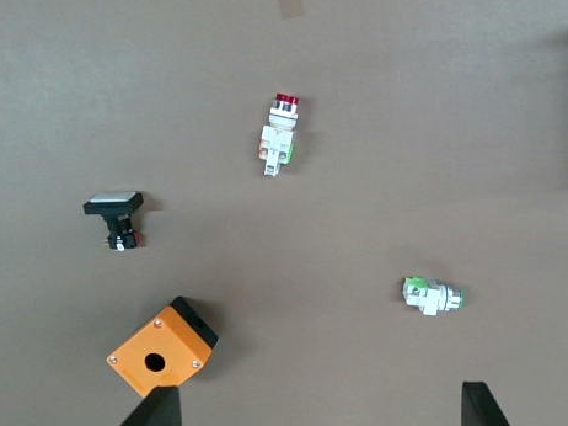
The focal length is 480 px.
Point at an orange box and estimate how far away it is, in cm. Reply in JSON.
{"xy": [171, 347], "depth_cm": 49.0}
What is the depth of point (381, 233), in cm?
53.4
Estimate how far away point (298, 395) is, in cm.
57.5
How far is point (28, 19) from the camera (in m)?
0.481
